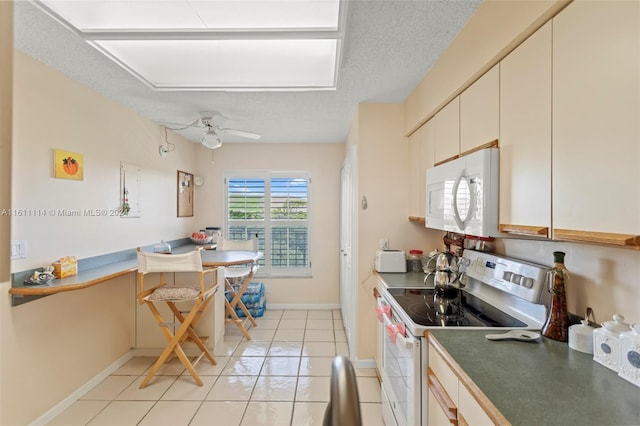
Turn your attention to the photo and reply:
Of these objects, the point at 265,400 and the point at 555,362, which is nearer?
the point at 555,362

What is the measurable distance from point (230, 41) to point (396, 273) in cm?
205

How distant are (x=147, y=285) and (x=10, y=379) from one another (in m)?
1.10

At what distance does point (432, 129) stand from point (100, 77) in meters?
2.48

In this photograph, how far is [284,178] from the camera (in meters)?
4.33

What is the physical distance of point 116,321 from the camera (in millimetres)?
2643

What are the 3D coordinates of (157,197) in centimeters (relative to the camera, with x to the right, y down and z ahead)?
(-184, -18, 333)

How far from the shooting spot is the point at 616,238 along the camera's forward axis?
0.80m

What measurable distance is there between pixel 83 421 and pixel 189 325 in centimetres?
85

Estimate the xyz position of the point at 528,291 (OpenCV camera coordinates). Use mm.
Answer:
(958, 361, 1350)

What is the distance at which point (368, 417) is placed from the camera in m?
2.03

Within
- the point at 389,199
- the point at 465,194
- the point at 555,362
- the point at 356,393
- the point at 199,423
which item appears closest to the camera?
the point at 356,393

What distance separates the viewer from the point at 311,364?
272 cm

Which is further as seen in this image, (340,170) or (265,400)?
(340,170)

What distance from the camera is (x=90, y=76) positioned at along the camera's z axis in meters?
2.18

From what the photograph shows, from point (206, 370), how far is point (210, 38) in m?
2.60

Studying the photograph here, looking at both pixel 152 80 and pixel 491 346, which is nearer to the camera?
pixel 491 346

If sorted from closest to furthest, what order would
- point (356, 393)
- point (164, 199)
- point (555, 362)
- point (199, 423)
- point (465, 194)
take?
point (356, 393) < point (555, 362) < point (465, 194) < point (199, 423) < point (164, 199)

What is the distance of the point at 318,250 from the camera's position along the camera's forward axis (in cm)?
427

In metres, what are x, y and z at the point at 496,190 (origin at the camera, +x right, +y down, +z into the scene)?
(0.81, -0.10, 1.35)

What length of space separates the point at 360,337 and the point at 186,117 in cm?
280

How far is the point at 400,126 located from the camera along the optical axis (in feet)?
8.72

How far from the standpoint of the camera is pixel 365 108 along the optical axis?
265 centimetres
